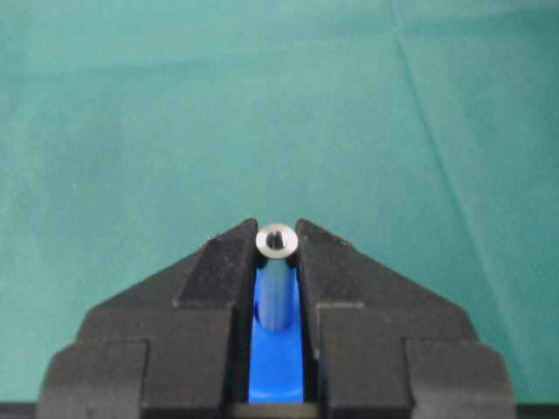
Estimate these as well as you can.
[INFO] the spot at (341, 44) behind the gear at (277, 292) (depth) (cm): 17
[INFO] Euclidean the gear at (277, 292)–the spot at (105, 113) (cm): 19
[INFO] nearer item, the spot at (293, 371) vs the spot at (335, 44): spot at (293, 371)
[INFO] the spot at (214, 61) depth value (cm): 32
